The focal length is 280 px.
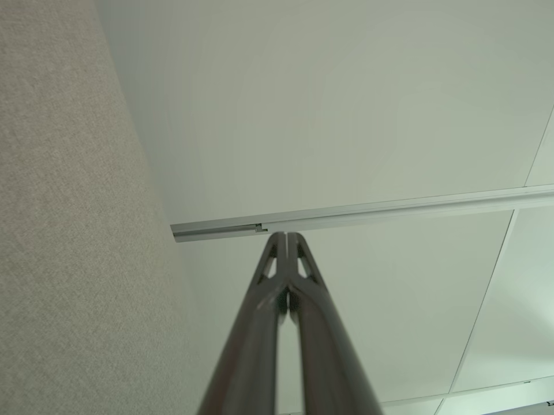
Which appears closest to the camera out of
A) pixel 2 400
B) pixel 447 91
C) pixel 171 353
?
pixel 2 400

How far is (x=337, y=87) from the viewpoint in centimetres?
54.9

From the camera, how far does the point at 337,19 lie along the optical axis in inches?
19.48

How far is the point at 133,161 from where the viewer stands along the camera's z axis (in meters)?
0.345

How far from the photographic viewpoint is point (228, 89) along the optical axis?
55.0 cm

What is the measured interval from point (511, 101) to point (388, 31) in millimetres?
313

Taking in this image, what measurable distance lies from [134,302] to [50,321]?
107 mm

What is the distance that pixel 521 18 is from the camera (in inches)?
19.24

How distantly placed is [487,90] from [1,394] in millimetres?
785

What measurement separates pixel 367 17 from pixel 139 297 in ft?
1.846

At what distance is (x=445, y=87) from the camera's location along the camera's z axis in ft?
1.794

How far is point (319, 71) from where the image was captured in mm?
536

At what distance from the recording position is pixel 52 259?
0.196m

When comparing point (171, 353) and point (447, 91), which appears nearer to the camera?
point (171, 353)

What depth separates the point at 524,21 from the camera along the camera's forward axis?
0.490 meters

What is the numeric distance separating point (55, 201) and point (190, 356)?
32.3 cm

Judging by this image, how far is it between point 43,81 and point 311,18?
0.435 m

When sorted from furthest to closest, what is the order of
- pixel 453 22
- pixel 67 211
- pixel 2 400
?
pixel 453 22, pixel 67 211, pixel 2 400

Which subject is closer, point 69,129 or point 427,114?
point 69,129

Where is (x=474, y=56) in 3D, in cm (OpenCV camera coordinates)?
(38.1, -29.3, 52.2)

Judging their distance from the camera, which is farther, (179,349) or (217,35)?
(217,35)

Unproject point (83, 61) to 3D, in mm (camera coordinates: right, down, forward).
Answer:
(-181, -137, 272)

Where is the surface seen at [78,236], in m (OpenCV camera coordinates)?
(-0.157, 0.023, 0.227)
